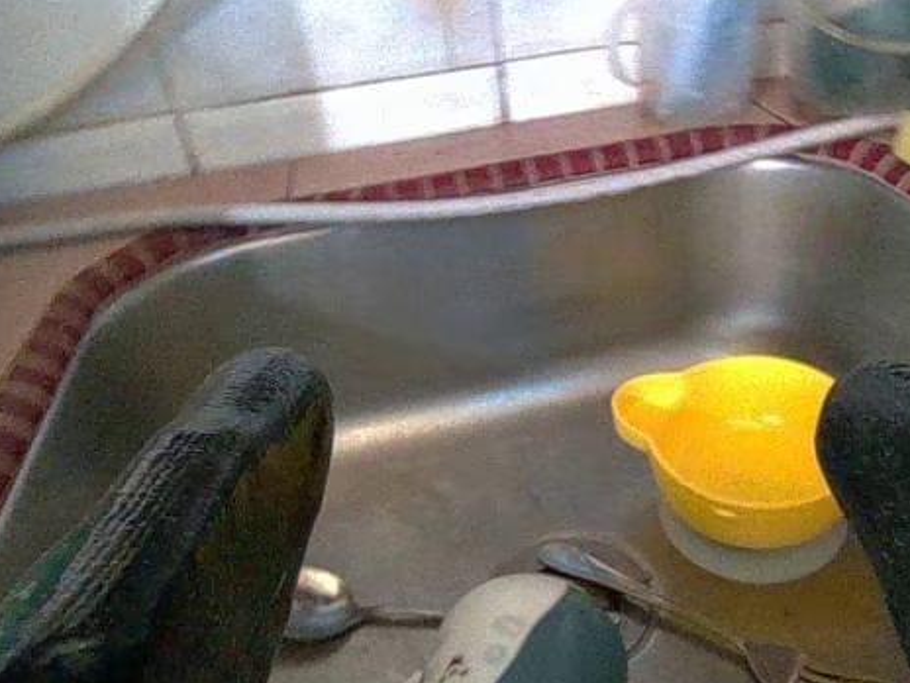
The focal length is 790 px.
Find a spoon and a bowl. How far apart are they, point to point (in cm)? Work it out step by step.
Spoon: pixel (328, 613), depth ≈ 36.6 cm
Bowl: pixel (724, 426), depth ≈ 41.6 cm
Offset across the image ≈ 21.3 cm
Depth offset = 41.6 - 36.6 = 5.0 cm
Straight-line distance = √(offset across the image² + depth offset²) = √(21.3² + 5.0²) = 21.9 cm
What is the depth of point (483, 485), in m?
0.45
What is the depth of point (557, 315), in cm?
46.1
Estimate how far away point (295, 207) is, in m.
0.40
